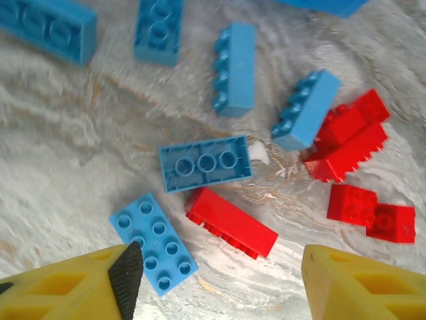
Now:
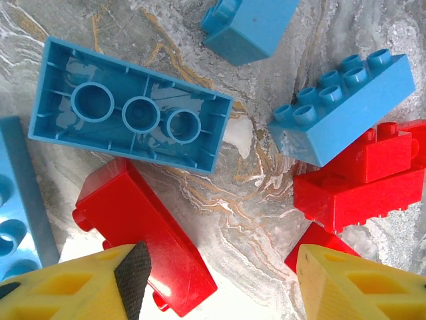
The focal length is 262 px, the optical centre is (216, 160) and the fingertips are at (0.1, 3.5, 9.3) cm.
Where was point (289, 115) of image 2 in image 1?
[279, 129]
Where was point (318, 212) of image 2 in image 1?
[326, 174]
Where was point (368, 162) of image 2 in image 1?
[336, 132]
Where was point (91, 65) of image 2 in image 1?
[177, 151]
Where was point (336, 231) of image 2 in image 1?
[341, 180]
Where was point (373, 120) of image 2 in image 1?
[325, 109]
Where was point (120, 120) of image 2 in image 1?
[198, 170]
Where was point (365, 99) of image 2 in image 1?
[314, 101]
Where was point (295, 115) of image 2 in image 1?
[281, 128]
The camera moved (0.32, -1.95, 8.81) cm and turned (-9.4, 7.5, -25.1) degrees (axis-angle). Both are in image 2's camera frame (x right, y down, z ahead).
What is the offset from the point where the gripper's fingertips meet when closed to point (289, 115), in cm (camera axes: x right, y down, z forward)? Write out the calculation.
Same point in image 1: (279, 129)
Lens distortion: small
Corrected for the turn = (279, 129) rotated by (9.4, -7.5, 25.1) degrees = (262, 110)
Shift in x = 262 - 289 = -27 px
Pixels from centre = 262 - 216 = 46 px
Depth = (focal length × move right - pixels from centre × move ahead) / shift = (262 × 0.32 - 46 × 8.81) / (-27) = (83.84 - 405.26) / (-27) = -321.42 / (-27) = 11.9 cm
Right of the camera = (x - centre x) × depth / focal length = (289 - 216) × 11.9 / 262 = 3.3 cm
Down from the camera = (y - centre y) × depth / focal length = (115 - 160) × 11.9 / 262 = -2.0 cm
From the fingertips = (right, down, depth) - fingertips = (3.3, -2.0, 11.9) - (0.1, 3.5, 9.3) = (3.2, -5.5, 2.6) cm
Is that point where the fingertips would close? no
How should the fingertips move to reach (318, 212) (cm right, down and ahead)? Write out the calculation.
Same point in image 1: (326, 174)
Lens distortion: small
Corrected for the turn = (326, 174) rotated by (9.4, -7.5, 25.1) degrees = (281, 169)
Shift in y = 169 - 212 = -43 px
Pixels from centre = 169 - 160 = 9 px
Depth = (focal length × move down - pixels from centre × move ahead) / shift = (262 × (-1.95) - 9 × 8.81) / (-43) = (-510.9 - 79.29) / (-43) = -590.19 / (-43) = 13.7 cm
Right of the camera = (x - centre x) × depth / focal length = (318 - 216) × 13.7 / 262 = 5.3 cm
Down from the camera = (y - centre y) × depth / focal length = (212 - 160) × 13.7 / 262 = 2.7 cm
From the fingertips = (right, down, depth) - fingertips = (5.3, 2.7, 13.7) - (0.1, 3.5, 9.3) = (5.2, -0.8, 4.4) cm
Is that point where the fingertips would close? no
